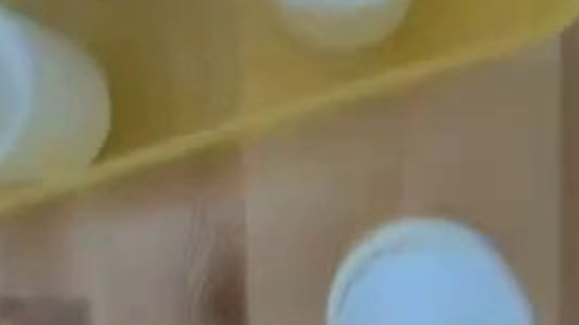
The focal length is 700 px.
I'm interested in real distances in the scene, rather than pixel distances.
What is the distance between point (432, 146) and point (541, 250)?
4.2 centimetres

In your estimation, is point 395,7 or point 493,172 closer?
point 395,7

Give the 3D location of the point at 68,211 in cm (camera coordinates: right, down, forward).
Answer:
(-5.9, 1.4, 20.1)

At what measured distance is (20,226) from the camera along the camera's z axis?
7.97 inches

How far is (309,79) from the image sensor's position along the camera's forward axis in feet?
0.642

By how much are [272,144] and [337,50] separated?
0.030 meters

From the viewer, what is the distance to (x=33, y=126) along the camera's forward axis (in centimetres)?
15.4

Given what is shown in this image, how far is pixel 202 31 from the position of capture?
0.199 metres

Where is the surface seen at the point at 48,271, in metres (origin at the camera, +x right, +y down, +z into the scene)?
(-0.065, 0.030, 0.201)

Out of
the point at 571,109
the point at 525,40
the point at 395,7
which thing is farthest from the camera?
the point at 571,109

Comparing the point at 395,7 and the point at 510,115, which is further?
the point at 510,115

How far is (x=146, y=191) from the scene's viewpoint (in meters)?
0.199

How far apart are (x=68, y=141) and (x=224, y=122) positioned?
42mm

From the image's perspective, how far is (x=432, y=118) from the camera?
192 millimetres

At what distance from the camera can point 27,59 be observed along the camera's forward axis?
0.153 m

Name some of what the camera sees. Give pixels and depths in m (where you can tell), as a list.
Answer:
- loose bottle [430,323]: 0.122 m
- basket [217,126]

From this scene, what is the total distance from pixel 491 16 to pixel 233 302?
10.6 cm

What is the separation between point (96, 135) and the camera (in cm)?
18.8
